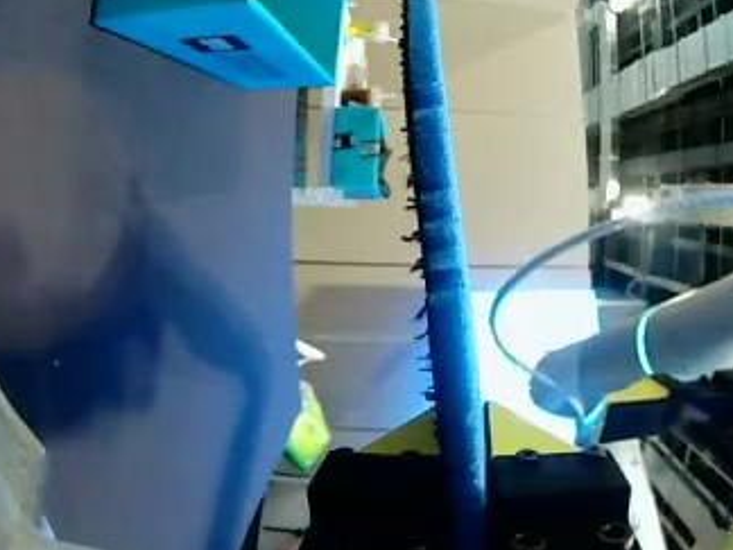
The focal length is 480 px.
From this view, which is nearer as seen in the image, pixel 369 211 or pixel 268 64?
pixel 268 64

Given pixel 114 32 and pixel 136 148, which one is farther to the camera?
pixel 136 148

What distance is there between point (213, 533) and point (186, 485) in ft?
0.347

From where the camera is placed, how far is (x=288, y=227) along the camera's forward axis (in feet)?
3.170

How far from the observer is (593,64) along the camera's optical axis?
5.797m

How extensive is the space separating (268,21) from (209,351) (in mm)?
411

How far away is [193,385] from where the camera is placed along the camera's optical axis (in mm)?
540

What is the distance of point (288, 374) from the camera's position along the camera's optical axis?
3.248ft

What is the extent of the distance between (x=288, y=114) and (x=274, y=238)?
24.0cm

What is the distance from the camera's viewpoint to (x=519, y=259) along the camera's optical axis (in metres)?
2.295

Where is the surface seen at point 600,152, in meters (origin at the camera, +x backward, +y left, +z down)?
(-6.005, -3.270, -1.708)

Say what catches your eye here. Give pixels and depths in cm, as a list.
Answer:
- insole (437, 211): 8.1 cm

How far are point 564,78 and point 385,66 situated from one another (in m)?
0.974

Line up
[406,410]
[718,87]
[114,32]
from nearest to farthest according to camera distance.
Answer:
[114,32], [406,410], [718,87]

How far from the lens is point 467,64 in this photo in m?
2.298

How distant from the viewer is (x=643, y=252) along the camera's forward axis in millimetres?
5528

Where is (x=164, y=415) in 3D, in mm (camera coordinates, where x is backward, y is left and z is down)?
(-465, 221, 150)

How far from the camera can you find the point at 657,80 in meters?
4.905
